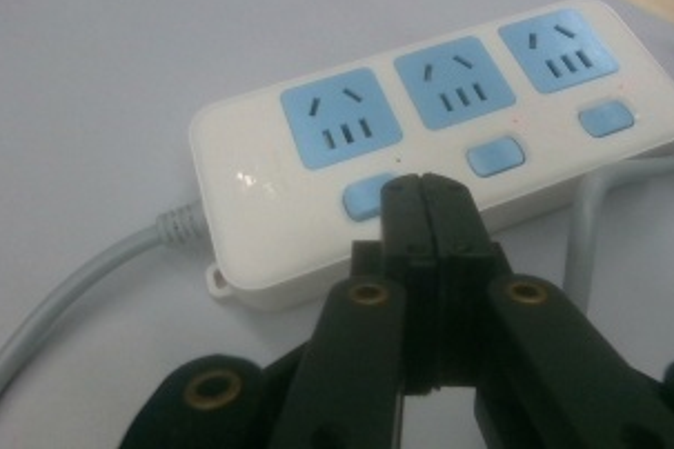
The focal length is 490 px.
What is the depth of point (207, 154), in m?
0.158
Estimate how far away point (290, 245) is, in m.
0.143
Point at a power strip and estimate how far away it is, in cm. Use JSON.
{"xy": [514, 103], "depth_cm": 16.6}
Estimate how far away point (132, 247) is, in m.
0.156
